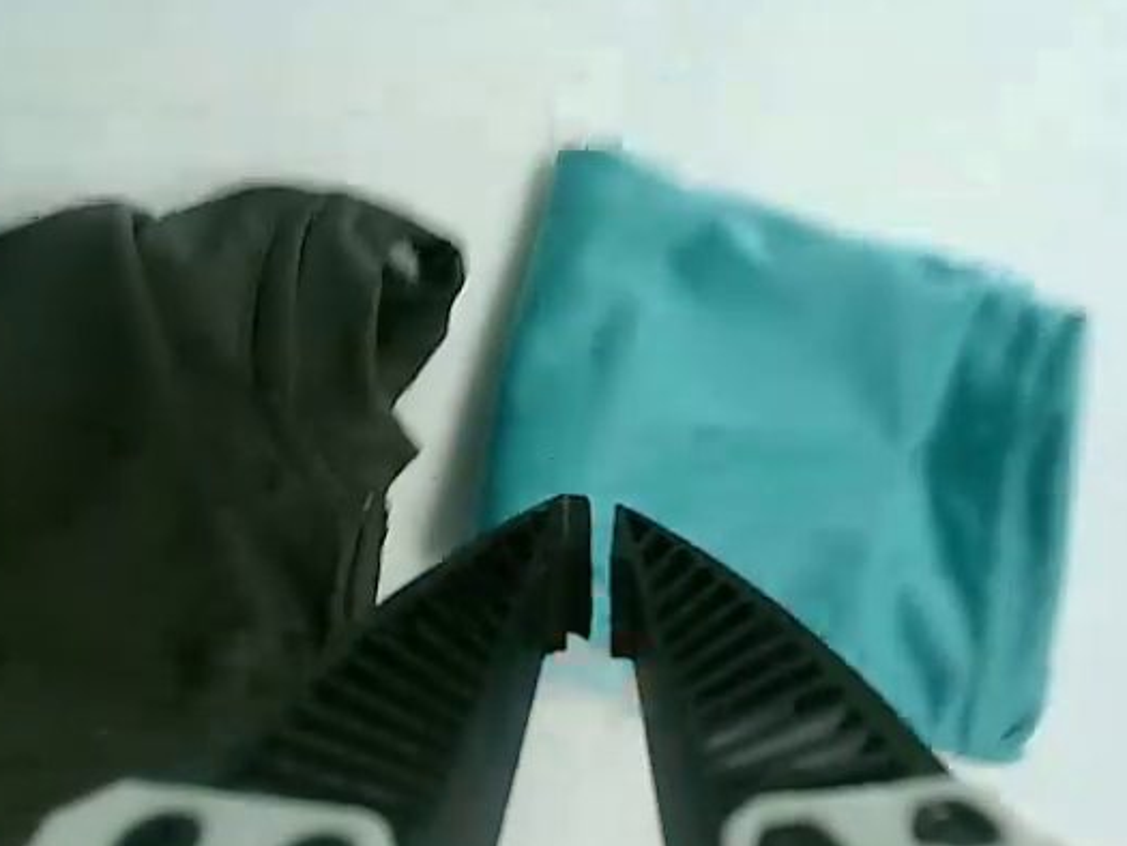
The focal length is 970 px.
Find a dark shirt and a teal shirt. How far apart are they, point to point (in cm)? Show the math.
Dark shirt: at (153, 477), depth ≈ 21.7 cm
Teal shirt: at (795, 413), depth ≈ 26.7 cm
Offset in the image plane ≈ 15.2 cm
Depth offset = 26.7 - 21.7 = 5.0 cm
Straight-line distance = sqrt(offset in the image plane^2 + depth offset^2) = sqrt(15.2^2 + 5.0^2) = 16.0 cm
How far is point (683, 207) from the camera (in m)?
0.27
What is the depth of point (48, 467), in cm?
21.2
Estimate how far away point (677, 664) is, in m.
0.10
